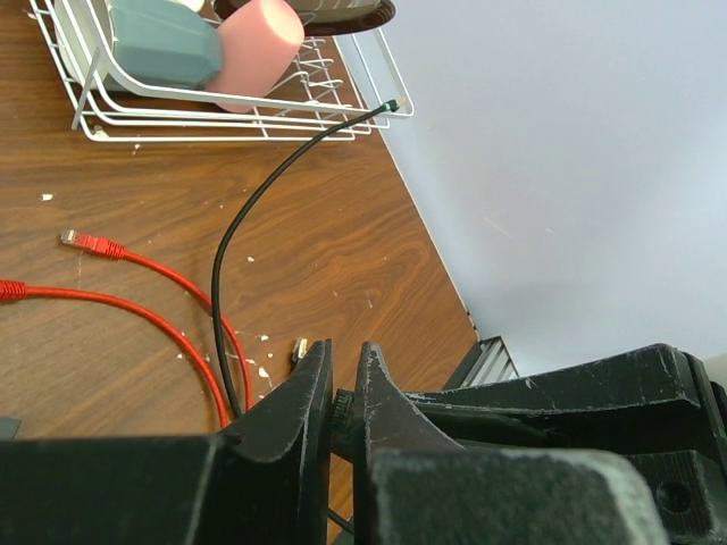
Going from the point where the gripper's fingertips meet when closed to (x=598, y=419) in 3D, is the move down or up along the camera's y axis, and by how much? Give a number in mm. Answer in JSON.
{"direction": "down", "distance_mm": 25}

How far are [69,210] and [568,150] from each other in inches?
25.17

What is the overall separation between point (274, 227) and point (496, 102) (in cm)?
42.4

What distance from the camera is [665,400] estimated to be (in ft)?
0.451

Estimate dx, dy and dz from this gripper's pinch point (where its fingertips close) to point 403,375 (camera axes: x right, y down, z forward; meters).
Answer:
(0.052, 0.109, 0.448)

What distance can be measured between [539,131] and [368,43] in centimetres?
33.1

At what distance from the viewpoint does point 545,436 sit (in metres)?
0.162

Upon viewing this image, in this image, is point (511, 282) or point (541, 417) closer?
point (541, 417)

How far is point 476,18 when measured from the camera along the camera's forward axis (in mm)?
670

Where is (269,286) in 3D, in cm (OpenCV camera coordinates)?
(-10.8, 1.1, 47.2)

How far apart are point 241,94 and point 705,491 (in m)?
0.471

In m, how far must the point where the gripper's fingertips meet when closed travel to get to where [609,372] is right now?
0.092

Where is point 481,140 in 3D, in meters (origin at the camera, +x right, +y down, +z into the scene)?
(0.181, -0.224, 0.727)

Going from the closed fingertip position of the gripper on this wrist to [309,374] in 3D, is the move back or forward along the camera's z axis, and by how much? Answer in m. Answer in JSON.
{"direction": "back", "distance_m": 0.040}

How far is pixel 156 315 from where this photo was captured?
0.367 m

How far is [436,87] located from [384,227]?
0.865ft

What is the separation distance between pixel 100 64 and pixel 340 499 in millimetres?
438

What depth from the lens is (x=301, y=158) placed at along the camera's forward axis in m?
0.575

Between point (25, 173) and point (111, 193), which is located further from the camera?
point (111, 193)

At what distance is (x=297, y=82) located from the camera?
0.591 meters

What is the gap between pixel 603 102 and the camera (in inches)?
24.49

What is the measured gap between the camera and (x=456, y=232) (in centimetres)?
80.3

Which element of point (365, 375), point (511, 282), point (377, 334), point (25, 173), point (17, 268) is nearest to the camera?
point (365, 375)

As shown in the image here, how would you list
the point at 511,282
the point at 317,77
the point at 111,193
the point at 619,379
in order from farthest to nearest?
the point at 511,282
the point at 317,77
the point at 111,193
the point at 619,379

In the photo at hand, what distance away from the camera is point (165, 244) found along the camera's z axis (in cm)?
39.7

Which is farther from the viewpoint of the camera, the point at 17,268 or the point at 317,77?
the point at 317,77

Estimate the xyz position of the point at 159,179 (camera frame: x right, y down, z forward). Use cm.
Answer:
(-19.8, -9.0, 41.3)
